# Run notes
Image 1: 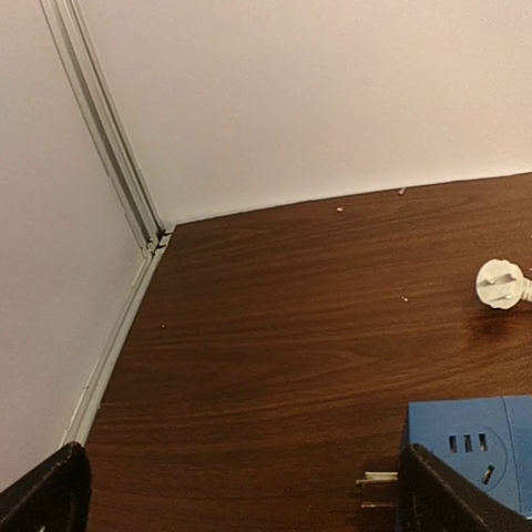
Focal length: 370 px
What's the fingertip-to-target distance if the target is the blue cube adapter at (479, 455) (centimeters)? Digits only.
9.2
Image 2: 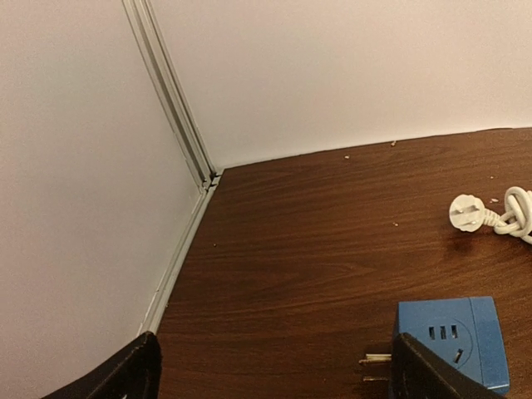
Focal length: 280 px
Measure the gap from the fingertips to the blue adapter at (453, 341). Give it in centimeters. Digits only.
9.2
